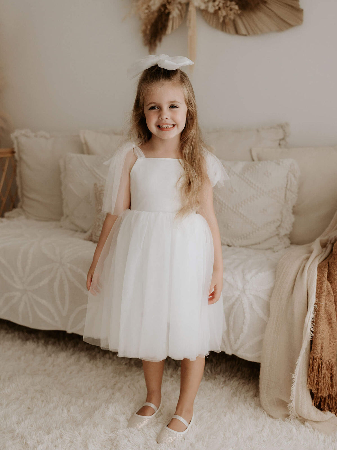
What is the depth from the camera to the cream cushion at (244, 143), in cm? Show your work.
Edges: (204, 141), (288, 133)
True span across the view ≈ 38.6 cm
Span in the image = √((288 - 204)² + (141 - 133)²) = 84 px
Focal length ≈ 370 px
Distance from the camera = focal length × true span / span in the image = 370 × 38.6 / 84 = 170.0 cm
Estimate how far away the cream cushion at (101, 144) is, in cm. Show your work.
Edges: (79, 133), (122, 140)
True span across the view ≈ 21.8 cm
Span in the image = √((122 - 79)² + (140 - 133)²) = 44 px
Distance from the camera = focal length × true span / span in the image = 370 × 21.8 / 44 = 183.3 cm
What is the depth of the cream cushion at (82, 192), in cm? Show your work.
Edges: (85, 154), (78, 230)
True span across the view ≈ 35.8 cm
Span in the image = √((85 - 78)² + (230 - 154)²) = 76 px
Distance from the camera = focal length × true span / span in the image = 370 × 35.8 / 76 = 174.3 cm
